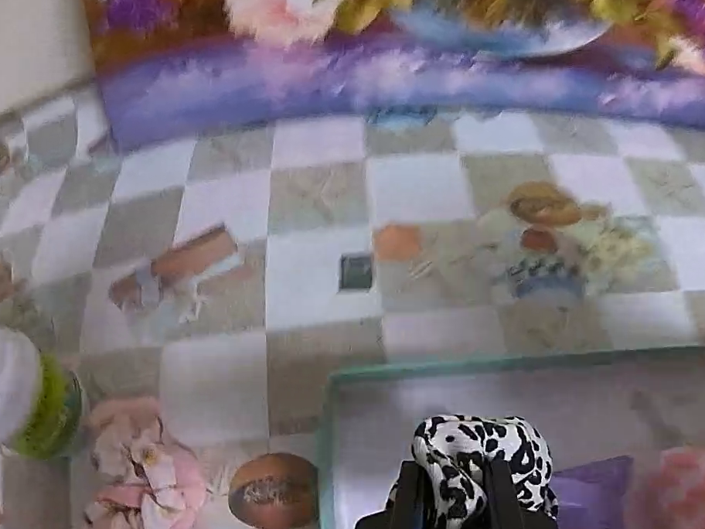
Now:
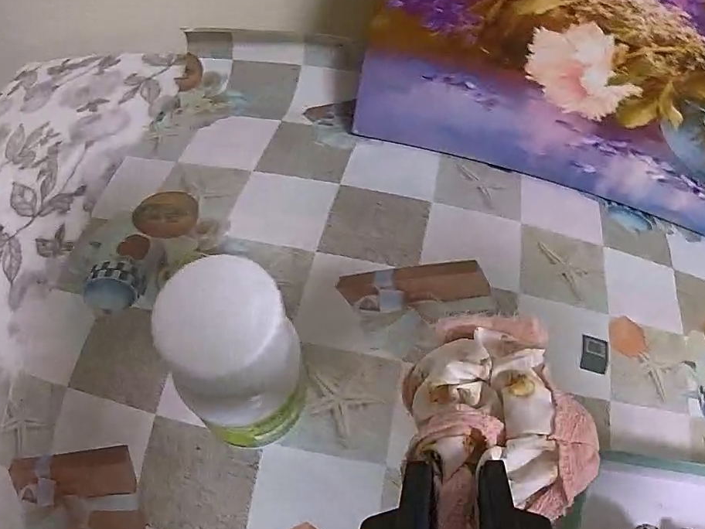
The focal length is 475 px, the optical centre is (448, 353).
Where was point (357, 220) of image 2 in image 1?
[124, 229]
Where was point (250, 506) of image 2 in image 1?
[71, 510]
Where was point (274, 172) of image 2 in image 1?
[62, 214]
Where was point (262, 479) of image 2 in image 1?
[73, 484]
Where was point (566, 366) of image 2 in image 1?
[319, 296]
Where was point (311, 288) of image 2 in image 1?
[90, 305]
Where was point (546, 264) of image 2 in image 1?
[296, 199]
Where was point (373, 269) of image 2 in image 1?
[135, 268]
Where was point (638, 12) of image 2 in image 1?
out of view
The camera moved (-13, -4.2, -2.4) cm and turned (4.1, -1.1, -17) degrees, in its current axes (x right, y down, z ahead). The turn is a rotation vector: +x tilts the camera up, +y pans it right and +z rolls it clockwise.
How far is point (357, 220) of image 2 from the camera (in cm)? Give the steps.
Match in image 1: (124, 229)
Lens distortion: too large to triangulate
Depth by eye ~ 30.4 cm
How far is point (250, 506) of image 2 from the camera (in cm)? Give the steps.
Match in image 1: (71, 510)
Lens distortion: too large to triangulate
Depth by eye ~ 22.0 cm
